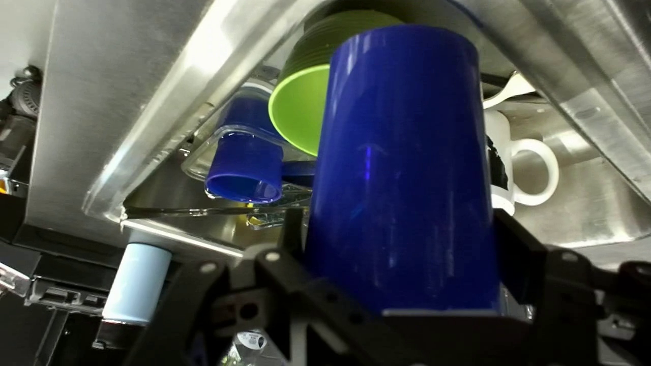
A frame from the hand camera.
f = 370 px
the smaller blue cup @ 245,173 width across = 6.4 cm.
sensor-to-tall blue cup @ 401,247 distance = 11.9 cm.
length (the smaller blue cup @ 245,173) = 11.8 cm.
